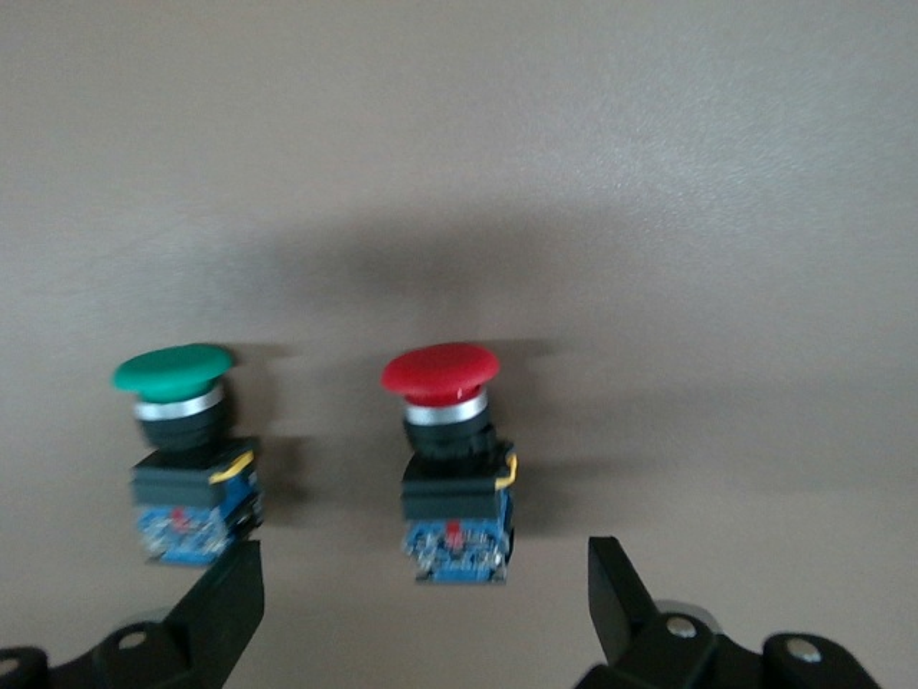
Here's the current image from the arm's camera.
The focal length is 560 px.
Pick the item nearer the photo's left edge: the green-capped button at (174, 373) or the red cap at (441, 373)?
A. the red cap B. the green-capped button
-> B
Picture this frame reflected across its horizontal center line. On which side of the red cap at (441, 373), left or right, does the green-capped button at (174, 373) land?
A. right B. left
-> B
